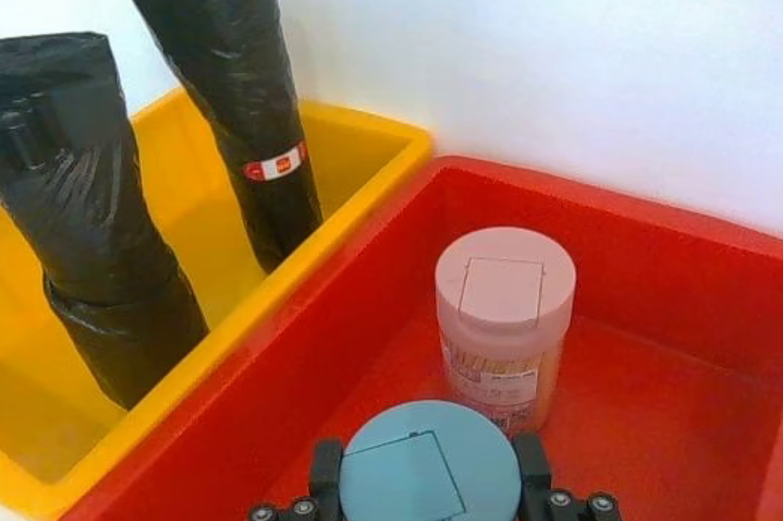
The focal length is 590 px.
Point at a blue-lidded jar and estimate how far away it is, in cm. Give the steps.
Pixel: (425, 484)
Opposite edges: (339, 484), (521, 484)
Size in the image = 521 - 339 = 182 px
Real size ≈ 4.6 cm
Distance = focal length × real size / size in the image = 590 × 4.6 / 182 = 14.9 cm
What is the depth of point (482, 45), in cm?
26.3
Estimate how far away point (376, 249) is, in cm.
25.4
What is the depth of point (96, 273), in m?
0.206
